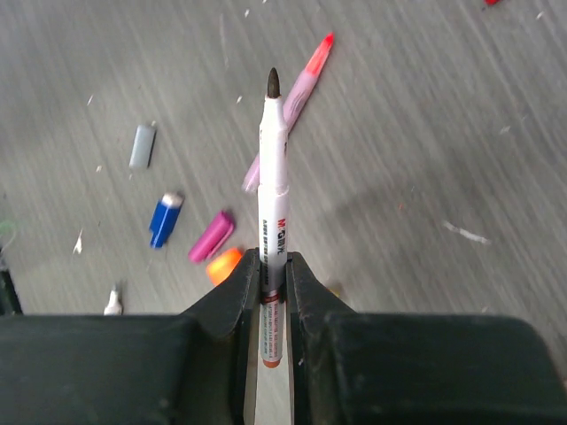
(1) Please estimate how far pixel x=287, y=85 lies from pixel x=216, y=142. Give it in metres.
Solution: Approximately 0.061 m
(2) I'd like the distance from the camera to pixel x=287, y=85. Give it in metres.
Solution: Approximately 0.218 m
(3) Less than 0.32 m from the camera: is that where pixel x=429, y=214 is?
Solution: Yes
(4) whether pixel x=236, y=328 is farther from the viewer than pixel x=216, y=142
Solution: No
